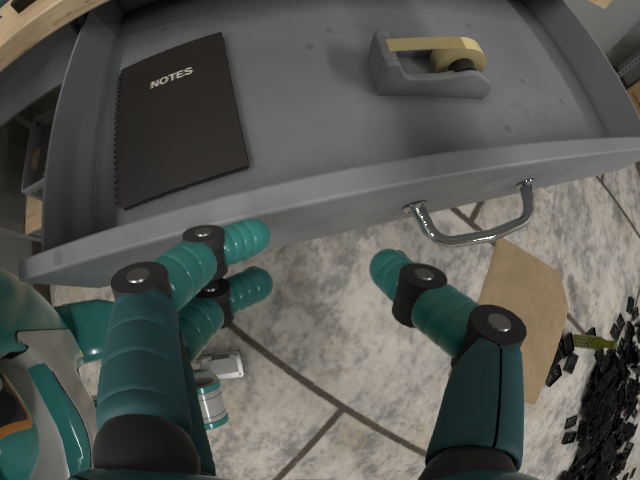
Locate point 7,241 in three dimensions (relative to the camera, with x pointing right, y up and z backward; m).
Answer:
(-1.280, -0.006, -0.738)

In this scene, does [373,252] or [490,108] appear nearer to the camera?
[490,108]

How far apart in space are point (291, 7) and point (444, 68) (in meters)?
0.23

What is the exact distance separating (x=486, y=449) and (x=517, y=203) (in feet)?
4.43

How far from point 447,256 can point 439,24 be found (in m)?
0.85

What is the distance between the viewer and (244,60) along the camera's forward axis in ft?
1.02

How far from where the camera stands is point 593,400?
0.90 metres

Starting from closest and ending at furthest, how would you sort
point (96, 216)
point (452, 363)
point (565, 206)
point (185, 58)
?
point (452, 363)
point (96, 216)
point (185, 58)
point (565, 206)

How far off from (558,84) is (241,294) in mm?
557

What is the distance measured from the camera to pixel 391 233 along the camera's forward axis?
104.8 centimetres

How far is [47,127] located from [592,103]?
1552 millimetres

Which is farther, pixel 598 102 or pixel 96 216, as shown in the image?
pixel 598 102

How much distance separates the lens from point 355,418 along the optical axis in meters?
0.93

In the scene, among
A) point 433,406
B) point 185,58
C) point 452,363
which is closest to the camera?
point 452,363

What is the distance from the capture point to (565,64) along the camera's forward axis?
13.73 inches

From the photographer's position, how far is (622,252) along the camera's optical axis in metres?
1.08

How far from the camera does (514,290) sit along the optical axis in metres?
1.01

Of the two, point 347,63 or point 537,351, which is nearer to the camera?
point 347,63

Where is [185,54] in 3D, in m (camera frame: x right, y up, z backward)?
(-0.170, 0.234, -0.299)

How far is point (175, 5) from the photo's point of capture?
0.33 metres

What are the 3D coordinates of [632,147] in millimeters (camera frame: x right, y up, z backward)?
(361, 107, -195)

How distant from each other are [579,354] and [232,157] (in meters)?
1.65

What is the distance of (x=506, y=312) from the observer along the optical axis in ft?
0.27
